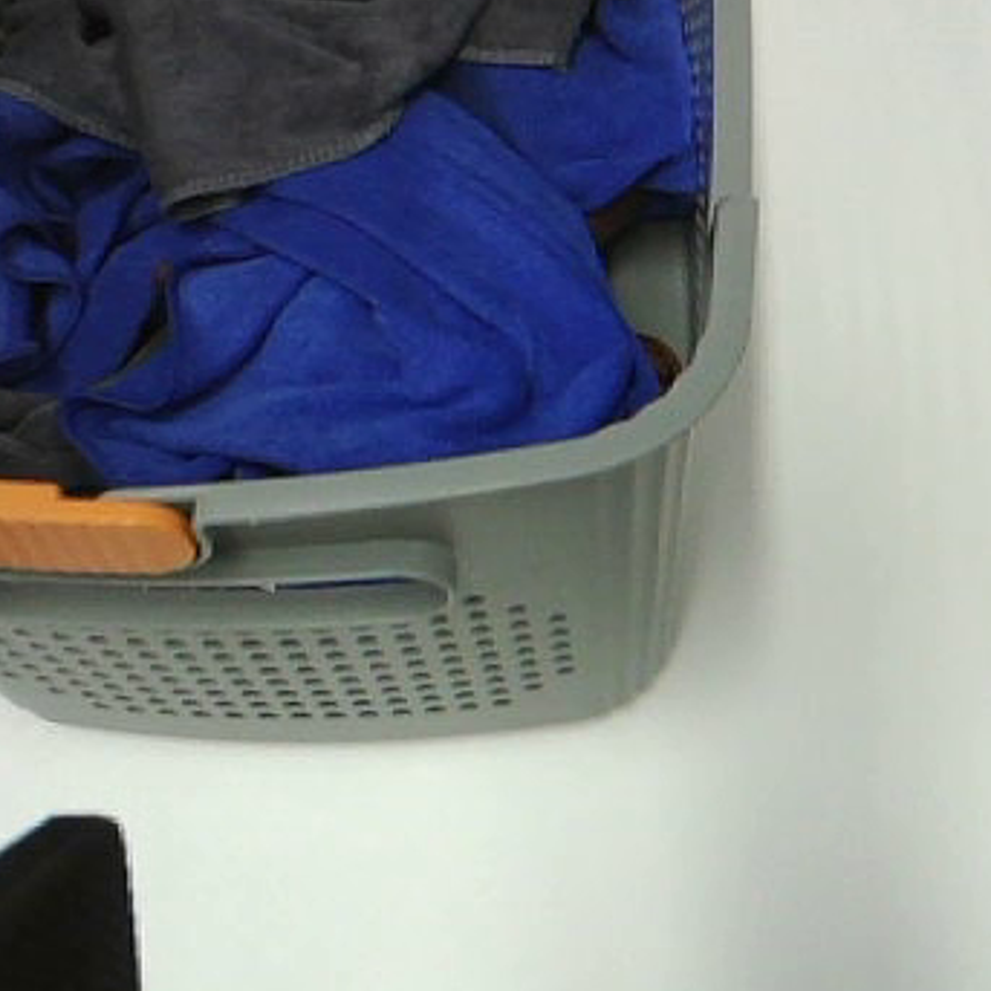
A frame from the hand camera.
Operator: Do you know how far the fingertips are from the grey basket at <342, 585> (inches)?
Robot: Roughly 9.9 in
